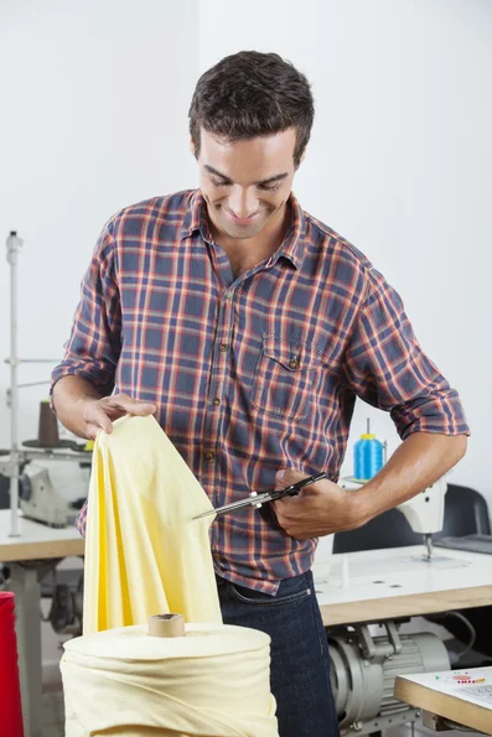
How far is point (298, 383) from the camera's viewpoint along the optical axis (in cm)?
174

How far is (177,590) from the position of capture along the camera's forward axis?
1.46 m

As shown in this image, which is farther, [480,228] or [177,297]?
[480,228]

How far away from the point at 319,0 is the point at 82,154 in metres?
1.27

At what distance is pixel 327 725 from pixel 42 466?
1.81 meters

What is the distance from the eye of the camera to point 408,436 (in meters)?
1.80

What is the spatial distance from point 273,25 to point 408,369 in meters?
3.16

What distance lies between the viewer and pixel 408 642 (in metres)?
2.95

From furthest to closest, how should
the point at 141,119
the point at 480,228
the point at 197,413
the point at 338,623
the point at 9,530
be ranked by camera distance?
the point at 141,119
the point at 480,228
the point at 9,530
the point at 338,623
the point at 197,413

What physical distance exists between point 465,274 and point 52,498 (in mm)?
1860

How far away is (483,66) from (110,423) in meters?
3.04

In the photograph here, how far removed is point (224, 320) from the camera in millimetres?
1720

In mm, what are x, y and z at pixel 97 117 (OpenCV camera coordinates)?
(-690, -1167, 4848)

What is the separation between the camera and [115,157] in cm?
488

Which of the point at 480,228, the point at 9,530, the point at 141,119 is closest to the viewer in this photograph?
the point at 9,530

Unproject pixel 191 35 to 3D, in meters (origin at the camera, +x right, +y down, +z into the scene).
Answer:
(-0.26, -1.61, 5.05)

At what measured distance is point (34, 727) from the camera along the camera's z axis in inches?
123

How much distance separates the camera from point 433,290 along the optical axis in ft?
13.9

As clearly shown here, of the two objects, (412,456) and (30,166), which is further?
(30,166)

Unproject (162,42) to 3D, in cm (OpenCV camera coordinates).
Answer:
(-40, -156, 499)

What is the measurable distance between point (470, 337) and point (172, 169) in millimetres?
1727

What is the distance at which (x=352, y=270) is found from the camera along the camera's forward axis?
1.76m

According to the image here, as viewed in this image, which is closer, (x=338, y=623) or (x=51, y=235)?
(x=338, y=623)
